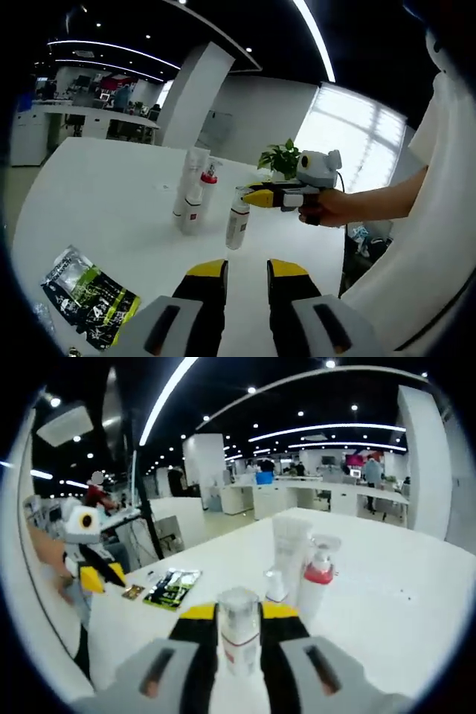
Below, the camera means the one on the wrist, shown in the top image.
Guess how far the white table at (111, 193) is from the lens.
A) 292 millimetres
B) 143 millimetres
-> A
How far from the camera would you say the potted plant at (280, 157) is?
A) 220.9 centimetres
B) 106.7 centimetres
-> B
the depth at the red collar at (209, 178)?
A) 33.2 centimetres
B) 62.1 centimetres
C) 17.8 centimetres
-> A
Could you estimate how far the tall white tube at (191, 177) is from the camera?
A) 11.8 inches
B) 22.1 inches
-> A
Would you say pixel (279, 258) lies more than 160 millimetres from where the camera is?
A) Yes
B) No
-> A
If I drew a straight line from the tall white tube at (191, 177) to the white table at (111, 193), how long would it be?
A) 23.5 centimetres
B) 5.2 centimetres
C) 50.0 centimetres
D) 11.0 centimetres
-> A
